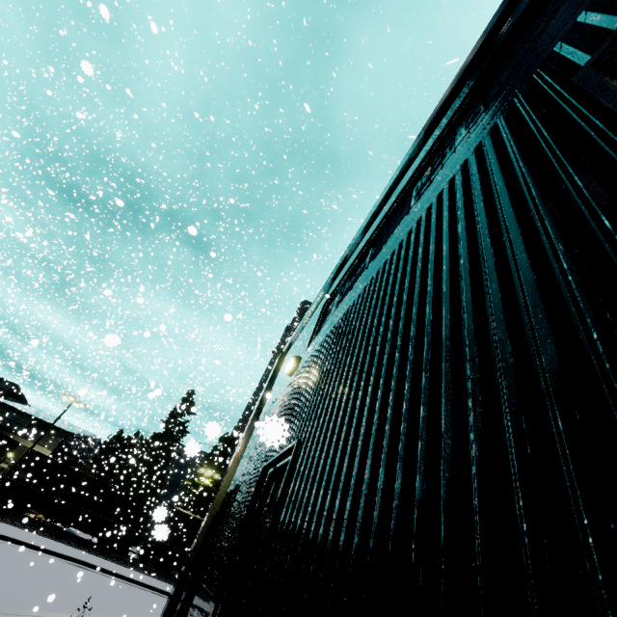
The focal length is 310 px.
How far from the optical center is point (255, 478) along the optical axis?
16.1 ft

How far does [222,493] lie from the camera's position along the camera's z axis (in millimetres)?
7562

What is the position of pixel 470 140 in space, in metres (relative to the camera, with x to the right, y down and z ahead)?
(1.54, -1.60, 2.93)

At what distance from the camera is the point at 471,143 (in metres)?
2.86

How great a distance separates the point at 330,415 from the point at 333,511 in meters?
1.02

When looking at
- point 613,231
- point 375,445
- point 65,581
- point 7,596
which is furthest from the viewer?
point 65,581

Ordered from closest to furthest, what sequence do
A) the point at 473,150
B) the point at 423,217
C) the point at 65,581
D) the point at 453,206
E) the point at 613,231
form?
the point at 613,231 → the point at 453,206 → the point at 473,150 → the point at 423,217 → the point at 65,581

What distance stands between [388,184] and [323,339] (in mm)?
3137

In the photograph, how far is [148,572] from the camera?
25.2 metres

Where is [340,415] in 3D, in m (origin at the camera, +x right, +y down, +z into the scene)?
(0.28, 0.92, 2.65)

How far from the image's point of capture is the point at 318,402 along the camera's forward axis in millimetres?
3543

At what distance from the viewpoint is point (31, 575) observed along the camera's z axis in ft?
38.3

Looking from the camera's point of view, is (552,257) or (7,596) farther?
(7,596)

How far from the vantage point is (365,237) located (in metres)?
6.29

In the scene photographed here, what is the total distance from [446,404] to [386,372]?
0.79 meters

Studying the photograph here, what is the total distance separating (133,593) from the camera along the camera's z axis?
16.5 m

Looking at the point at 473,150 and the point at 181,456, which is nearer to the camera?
the point at 473,150

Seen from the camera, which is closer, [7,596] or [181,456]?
[7,596]

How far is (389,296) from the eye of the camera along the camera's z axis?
2953mm

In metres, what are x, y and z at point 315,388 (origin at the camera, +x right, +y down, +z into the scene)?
(0.09, 1.04, 4.03)

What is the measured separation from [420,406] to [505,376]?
0.52 metres

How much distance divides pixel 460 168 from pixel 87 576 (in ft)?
77.8

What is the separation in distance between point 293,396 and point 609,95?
4.89 metres
